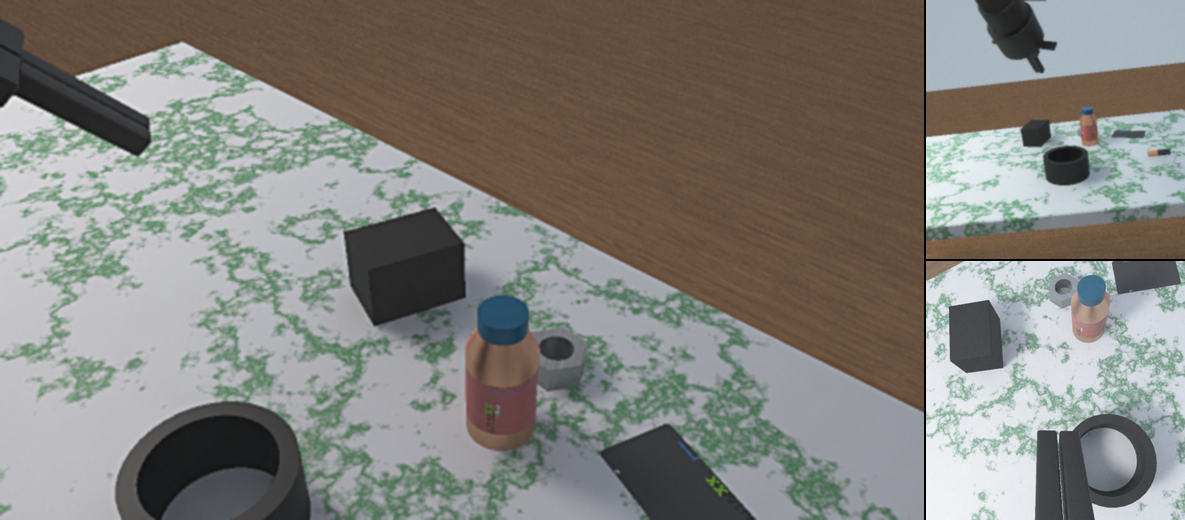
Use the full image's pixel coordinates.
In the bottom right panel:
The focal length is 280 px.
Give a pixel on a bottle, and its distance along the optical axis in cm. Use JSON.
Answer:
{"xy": [1090, 309], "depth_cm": 30.8}

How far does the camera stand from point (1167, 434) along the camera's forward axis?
34.8cm

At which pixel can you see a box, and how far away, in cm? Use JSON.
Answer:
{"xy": [975, 337], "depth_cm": 34.0}

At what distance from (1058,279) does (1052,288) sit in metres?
0.016

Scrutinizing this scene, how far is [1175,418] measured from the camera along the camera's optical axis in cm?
35.1

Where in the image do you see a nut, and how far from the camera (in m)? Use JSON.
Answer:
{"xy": [1060, 284], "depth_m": 0.397}

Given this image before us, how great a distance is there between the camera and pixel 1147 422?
0.353 meters

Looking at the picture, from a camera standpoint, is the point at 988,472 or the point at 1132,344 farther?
the point at 1132,344

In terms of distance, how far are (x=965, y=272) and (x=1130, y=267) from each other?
0.248m

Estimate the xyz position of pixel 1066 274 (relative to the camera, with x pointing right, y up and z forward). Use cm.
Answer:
(1.6, 16.1, 38.7)

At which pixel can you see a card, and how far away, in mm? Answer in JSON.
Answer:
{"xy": [1144, 275], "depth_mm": 399}

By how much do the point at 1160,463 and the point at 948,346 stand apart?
326mm

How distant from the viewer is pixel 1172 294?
1.278 ft

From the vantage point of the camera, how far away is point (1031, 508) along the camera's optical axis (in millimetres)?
340

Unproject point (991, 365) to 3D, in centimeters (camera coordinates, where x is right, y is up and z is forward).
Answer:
(-8.6, 3.3, 37.0)

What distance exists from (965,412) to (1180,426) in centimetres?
27.7

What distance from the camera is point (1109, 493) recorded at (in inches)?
12.52

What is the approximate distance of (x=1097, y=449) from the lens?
35.0 centimetres

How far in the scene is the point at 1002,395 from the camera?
0.376 m
